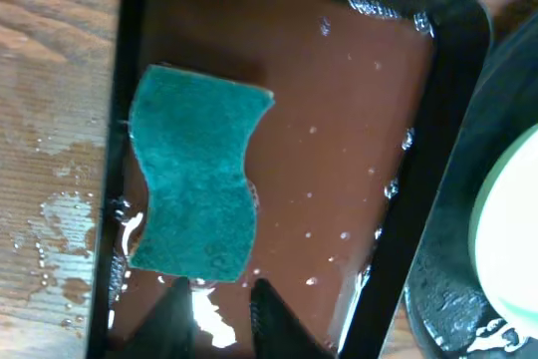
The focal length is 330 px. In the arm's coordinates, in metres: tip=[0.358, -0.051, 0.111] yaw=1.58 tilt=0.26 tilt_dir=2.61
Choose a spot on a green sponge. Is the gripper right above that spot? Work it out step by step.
Green sponge: pixel (198, 184)
Spot straight below the gripper: (199, 203)
Gap right in the picture ≈ 0.000 m
Gap up in the picture ≈ 0.010 m
Picture right, in the arm's axes = (cos(yaw), sin(yaw)) = (cos(1.58), sin(1.58)) = (-0.009, 1.000)
Picture up, in the arm's axes = (-sin(yaw), cos(yaw)) = (-1.000, -0.009)
Move = gap right · picture right + gap up · picture up = 0.000 · (-0.009, 1.000) + 0.010 · (-1.000, -0.009) = (-0.010, 0.000) m
Goal = tip + move = (0.358, -0.051) + (-0.010, 0.000) = (0.348, -0.051) m
Length of the move = √((-0.010)² + 0.000²) = 0.010 m
Lined up (within 0.02 m)? 0.010 < 0.02, so yes
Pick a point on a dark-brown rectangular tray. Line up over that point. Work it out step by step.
Dark-brown rectangular tray: pixel (329, 150)
Spot straight below the gripper: (199, 203)
Gap right in the picture ≈ 0.086 m
Gap up in the picture ≈ 0.026 m
Picture right, in the arm's axes = (cos(yaw), sin(yaw)) = (cos(1.58), sin(1.58)) = (-0.009, 1.000)
Picture up, in the arm's axes = (-sin(yaw), cos(yaw)) = (-1.000, -0.009)
Move = gap right · picture right + gap up · picture up = 0.086 · (-0.009, 1.000) + 0.026 · (-1.000, -0.009) = (-0.027, 0.086) m
Goal = tip + move = (0.358, -0.051) + (-0.027, 0.086) = (0.331, 0.035) m
Length of the move = √((-0.027)² + 0.086²) = 0.090 m
Already lined up (within 0.02 m)? 0.090 ≥ 0.02, so no
